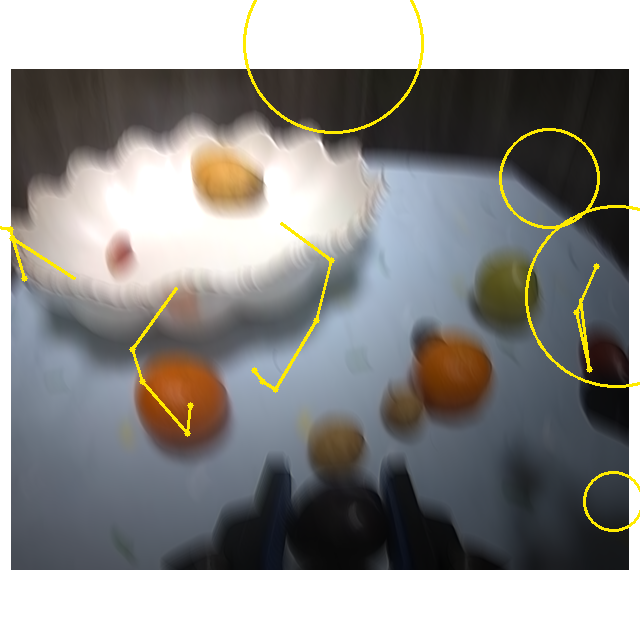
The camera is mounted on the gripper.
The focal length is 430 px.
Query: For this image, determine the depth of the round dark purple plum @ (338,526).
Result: About 9.4 cm
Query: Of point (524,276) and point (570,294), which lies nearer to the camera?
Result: Point (524,276)
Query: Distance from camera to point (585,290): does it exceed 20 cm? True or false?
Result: True
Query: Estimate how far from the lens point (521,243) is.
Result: About 37.6 cm
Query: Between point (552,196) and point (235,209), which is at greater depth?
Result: Point (552,196)
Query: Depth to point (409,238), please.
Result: About 36.9 cm
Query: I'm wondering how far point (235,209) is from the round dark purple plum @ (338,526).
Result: About 33.9 cm
